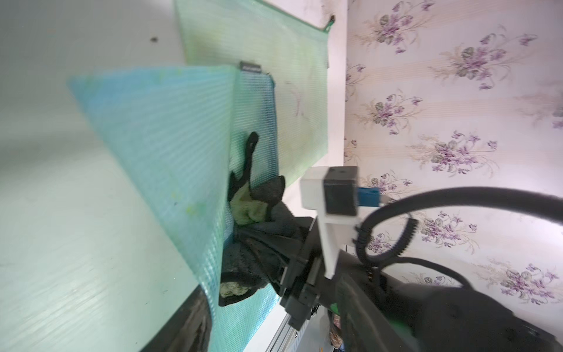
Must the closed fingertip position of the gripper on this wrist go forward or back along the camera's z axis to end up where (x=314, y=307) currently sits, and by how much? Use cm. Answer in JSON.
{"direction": "forward", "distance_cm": 8.6}

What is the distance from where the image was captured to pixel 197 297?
0.243 feet

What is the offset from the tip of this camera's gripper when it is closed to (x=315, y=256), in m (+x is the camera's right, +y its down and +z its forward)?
(0.035, 0.025, 0.095)

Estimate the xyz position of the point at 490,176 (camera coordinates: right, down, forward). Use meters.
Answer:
(0.588, 0.007, 0.544)

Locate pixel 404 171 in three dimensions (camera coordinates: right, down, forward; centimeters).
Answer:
(41.1, -0.7, 64.5)

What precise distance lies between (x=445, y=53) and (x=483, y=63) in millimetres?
86

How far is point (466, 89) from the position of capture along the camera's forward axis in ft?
1.69

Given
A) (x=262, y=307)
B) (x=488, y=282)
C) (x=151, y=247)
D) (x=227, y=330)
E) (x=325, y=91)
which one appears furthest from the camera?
(x=488, y=282)

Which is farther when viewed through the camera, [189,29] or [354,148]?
[354,148]

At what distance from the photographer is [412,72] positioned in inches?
22.00

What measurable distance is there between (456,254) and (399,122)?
0.45 metres

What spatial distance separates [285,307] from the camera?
19.5 centimetres

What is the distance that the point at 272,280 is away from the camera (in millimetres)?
217

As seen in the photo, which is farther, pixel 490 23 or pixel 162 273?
pixel 490 23

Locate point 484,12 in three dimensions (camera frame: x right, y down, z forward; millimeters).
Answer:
(486, -356, 463)

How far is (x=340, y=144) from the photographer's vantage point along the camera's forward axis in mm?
592

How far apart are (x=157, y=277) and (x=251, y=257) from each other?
0.301ft

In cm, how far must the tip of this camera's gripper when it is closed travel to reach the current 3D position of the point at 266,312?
27.7

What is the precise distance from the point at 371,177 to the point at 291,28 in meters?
0.57

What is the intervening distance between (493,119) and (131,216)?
30.47 inches

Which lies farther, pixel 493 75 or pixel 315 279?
pixel 493 75

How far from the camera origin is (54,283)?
114mm

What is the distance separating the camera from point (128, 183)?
0.14 metres

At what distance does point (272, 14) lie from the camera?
0.24 meters

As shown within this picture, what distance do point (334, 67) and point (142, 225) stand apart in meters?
0.48

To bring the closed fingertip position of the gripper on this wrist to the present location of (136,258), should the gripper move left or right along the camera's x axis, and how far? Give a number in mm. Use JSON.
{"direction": "left", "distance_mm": 108}

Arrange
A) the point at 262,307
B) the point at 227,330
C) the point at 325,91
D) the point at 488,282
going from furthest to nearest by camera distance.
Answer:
the point at 488,282 → the point at 325,91 → the point at 262,307 → the point at 227,330
